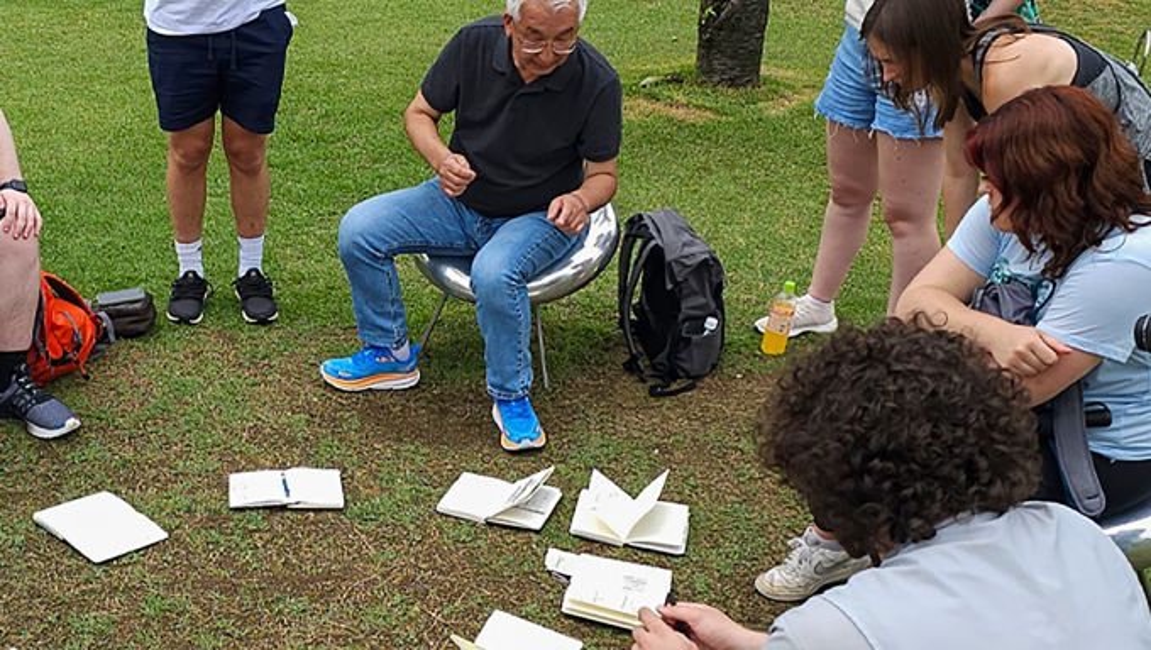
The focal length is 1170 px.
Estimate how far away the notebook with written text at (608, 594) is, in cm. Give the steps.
Opposite edges: (544, 565), (671, 589)
True size parallel to the image plane ≈ 32.8 cm
Size in pixels = √((671 − 544)² + (589 − 565)²) = 129 px
Distance from the camera = focal length × true size / size in pixels = 1170 × 32.8 / 129 = 297.5 cm
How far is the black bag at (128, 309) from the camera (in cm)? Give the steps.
Opposite edges: (93, 306), (156, 306)
True size parallel to the image plane ≈ 22.1 cm
Size in pixels = 156 − 93 = 63 px
Distance from the camera = focal length × true size / size in pixels = 1170 × 22.1 / 63 = 410.4 cm
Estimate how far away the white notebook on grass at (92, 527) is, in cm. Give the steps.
Opposite edges: (33, 514), (167, 537)
True size parallel to the image plane ≈ 36.3 cm
Size in pixels = √((167 − 33)² + (537 − 514)²) = 136 px
Distance from the camera = focal length × true size / size in pixels = 1170 × 36.3 / 136 = 312.3 cm
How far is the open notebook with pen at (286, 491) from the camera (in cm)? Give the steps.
Opposite edges: (227, 488), (343, 488)
True size parallel to the image plane ≈ 32.8 cm
Size in pixels = 343 − 227 = 116 px
Distance from the camera = focal length × true size / size in pixels = 1170 × 32.8 / 116 = 330.8 cm
